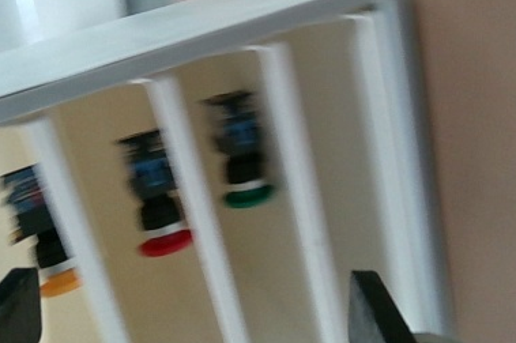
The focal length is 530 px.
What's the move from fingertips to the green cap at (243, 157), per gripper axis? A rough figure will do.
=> Right 2 cm, up 1 cm and forward 20 cm
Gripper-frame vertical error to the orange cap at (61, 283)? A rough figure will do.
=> Down 6 cm
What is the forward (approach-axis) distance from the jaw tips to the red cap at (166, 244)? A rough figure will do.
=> Approximately 17 cm
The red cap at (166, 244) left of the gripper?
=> Yes
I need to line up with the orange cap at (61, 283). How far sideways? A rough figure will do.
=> Left 9 cm
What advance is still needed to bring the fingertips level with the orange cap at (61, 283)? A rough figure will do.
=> Approximately 14 cm
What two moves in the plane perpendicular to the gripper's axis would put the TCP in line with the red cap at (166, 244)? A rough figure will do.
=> Left 3 cm and down 4 cm
